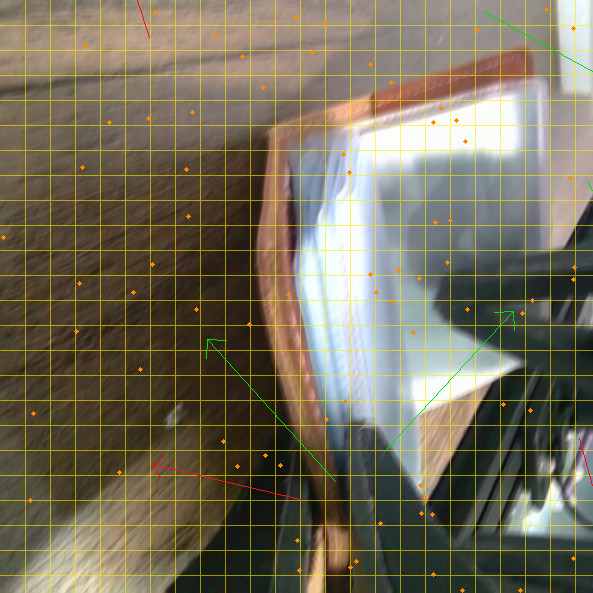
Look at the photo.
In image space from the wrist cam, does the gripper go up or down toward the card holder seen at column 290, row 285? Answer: Up.
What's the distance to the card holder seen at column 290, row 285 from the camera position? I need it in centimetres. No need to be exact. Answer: 9 cm.
